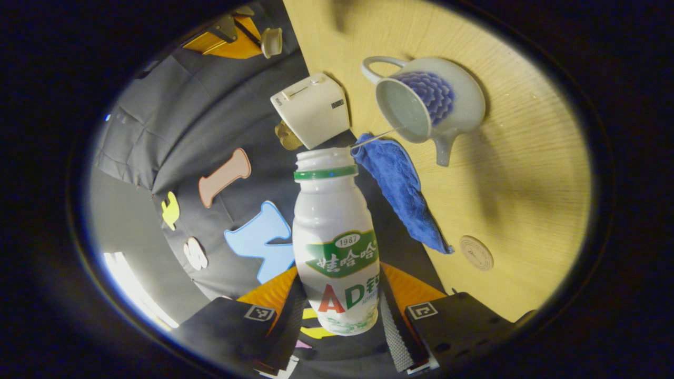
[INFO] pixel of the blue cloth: 399,194
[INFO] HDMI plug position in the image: can't see any HDMI plug
